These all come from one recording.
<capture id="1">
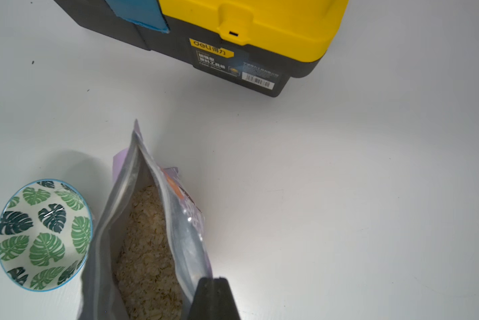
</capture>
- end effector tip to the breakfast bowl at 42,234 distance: 324 mm
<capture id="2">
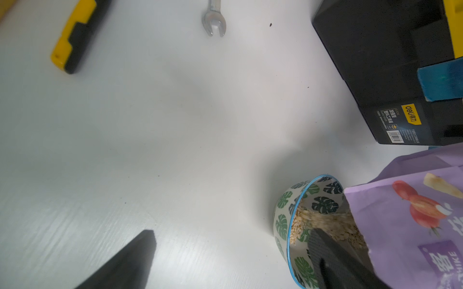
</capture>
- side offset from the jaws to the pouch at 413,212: 155 mm right
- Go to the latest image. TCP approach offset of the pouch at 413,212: 35 mm
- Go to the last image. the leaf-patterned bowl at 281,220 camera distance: 185 mm
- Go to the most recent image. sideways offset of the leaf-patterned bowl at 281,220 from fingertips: 58 mm right
